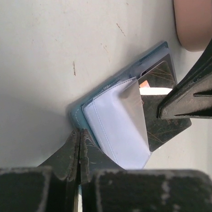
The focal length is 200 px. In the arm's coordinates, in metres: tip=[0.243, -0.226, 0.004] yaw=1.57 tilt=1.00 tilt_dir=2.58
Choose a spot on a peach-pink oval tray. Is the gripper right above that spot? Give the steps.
Peach-pink oval tray: pixel (194, 25)
Where the gripper would land: (76, 132)
Offset right in the image: about 0.160 m
Offset up in the image: about 0.110 m
Image right, in the arm's axes = (cos(yaw), sin(yaw)) = (cos(1.57), sin(1.57)) = (0.001, 1.000)
Image up, in the arm's axes = (-sin(yaw), cos(yaw)) = (-1.000, 0.001)
Move = offset right * image right + offset up * image up = 0.160 * (0.001, 1.000) + 0.110 * (-1.000, 0.001) = (-0.110, 0.160) m
Goal = tip + move = (0.243, -0.226) + (-0.110, 0.160) = (0.133, -0.066) m
Distance to move = sqrt((-0.110)^2 + 0.160^2) = 0.194 m
Lined up (within 0.02 m)? 0.194 >= 0.02, so no
